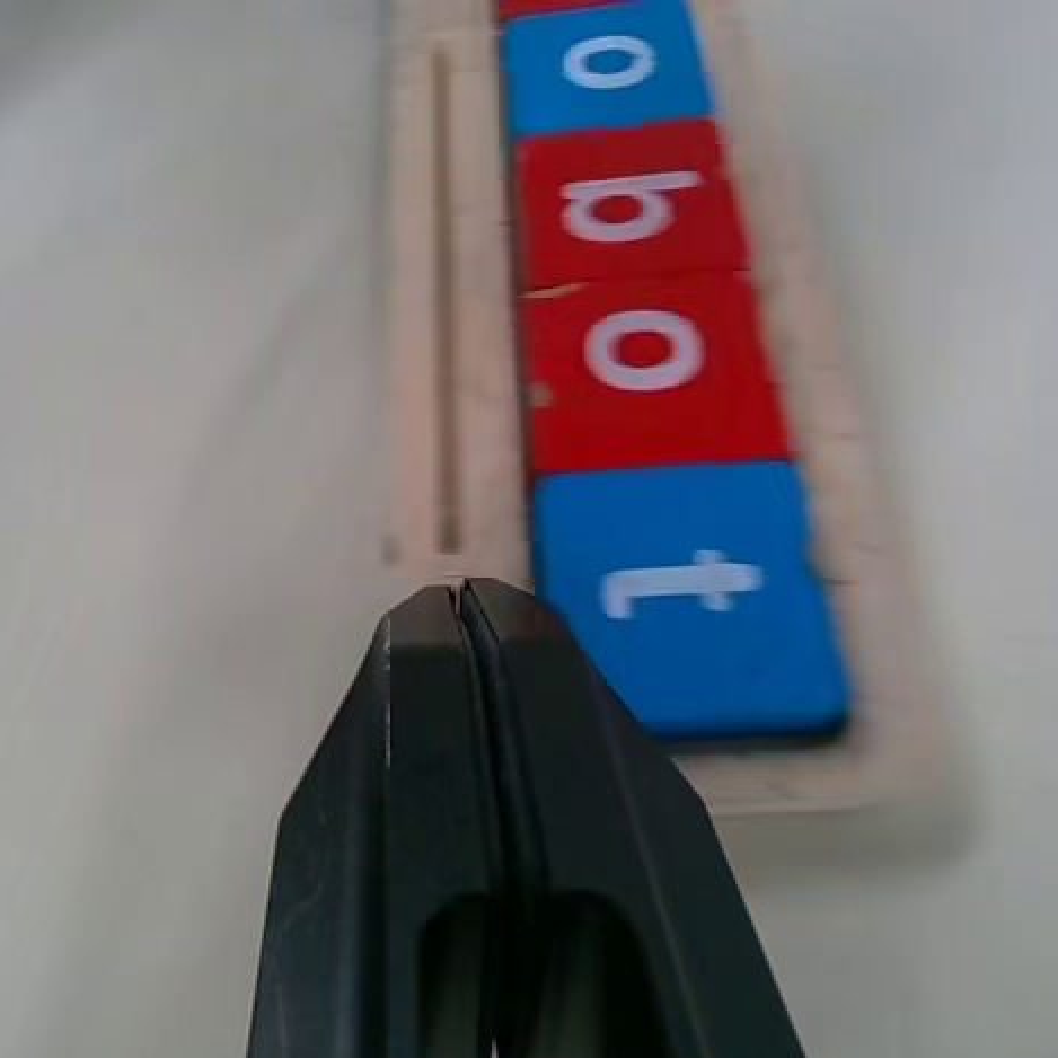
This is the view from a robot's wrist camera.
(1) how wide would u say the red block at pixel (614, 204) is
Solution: About 3.1 centimetres.
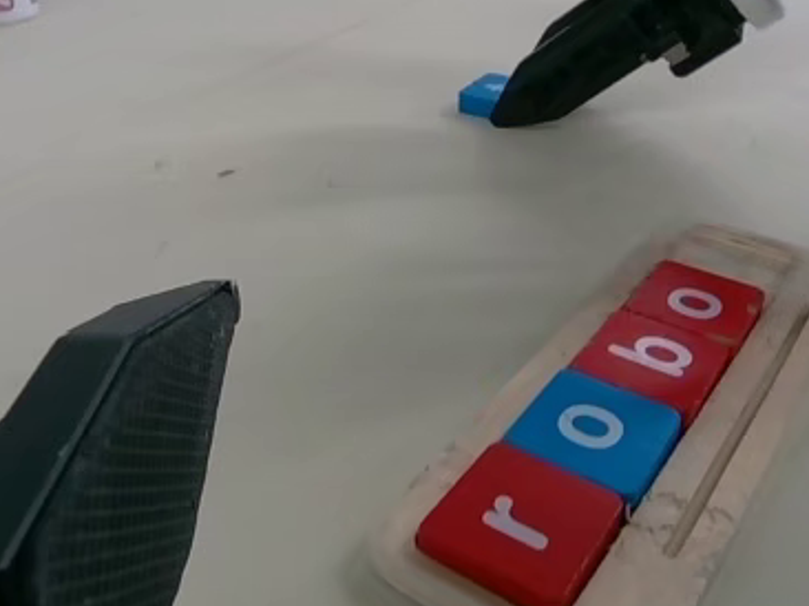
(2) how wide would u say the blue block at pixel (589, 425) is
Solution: About 3.4 centimetres.
